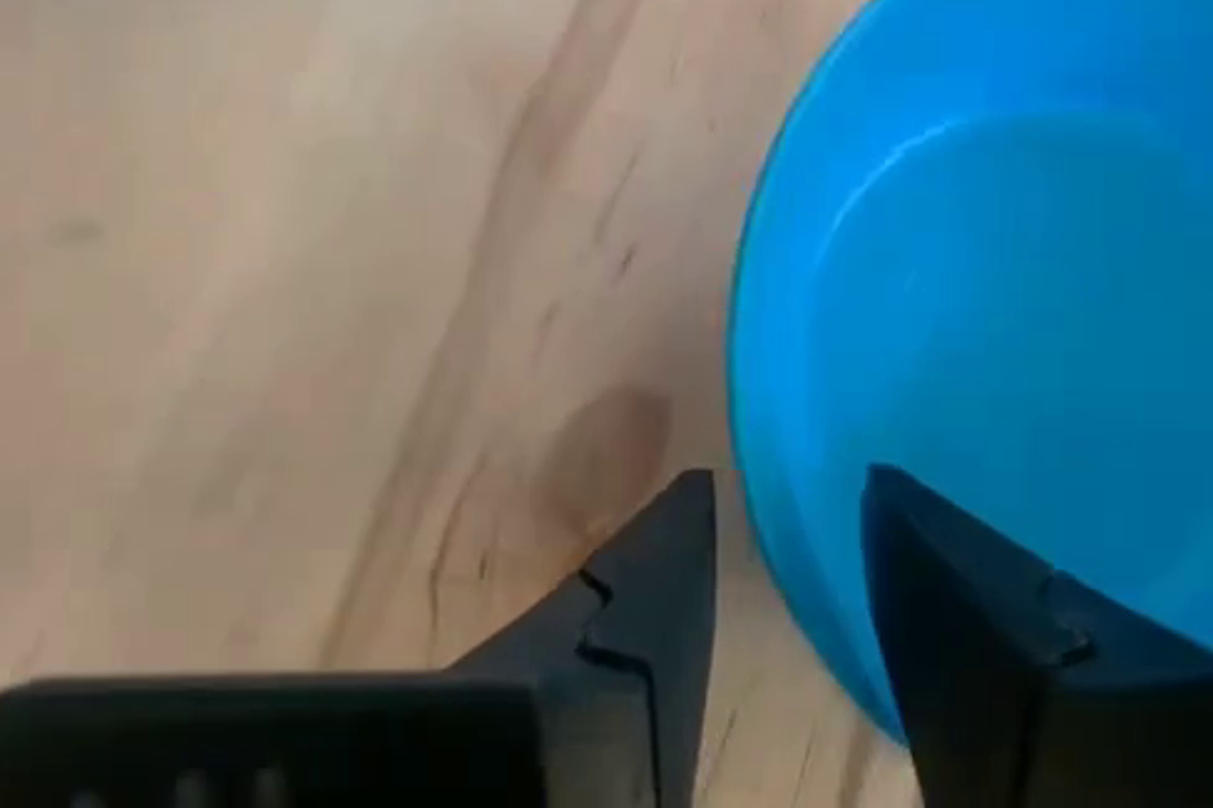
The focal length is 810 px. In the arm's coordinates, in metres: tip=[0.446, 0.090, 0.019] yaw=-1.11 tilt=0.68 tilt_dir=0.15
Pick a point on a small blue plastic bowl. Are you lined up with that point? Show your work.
Small blue plastic bowl: pixel (1117, 282)
Going straight down, the gripper lands at: (793, 498)
Error right in the image ≈ 0.053 m
Error up in the image ≈ 0.035 m
Image right, in the arm's axes = (cos(yaw), sin(yaw)) = (cos(-1.11), sin(-1.11)) = (0.445, -0.896)
Image up, in the arm's axes = (-sin(yaw), cos(yaw)) = (0.896, 0.445)
Move = error right × image right + error up × image up = 0.053 × (0.445, -0.896) + 0.035 × (0.896, 0.445) = (0.055, -0.032) m
Target = tip + move = (0.446, 0.090) + (0.055, -0.032) = (0.501, 0.058) m
Distance to move = √(0.055² + (-0.032)²) = 0.064 m
Lined up (within 0.02 m)? 0.064 ≥ 0.02, so no
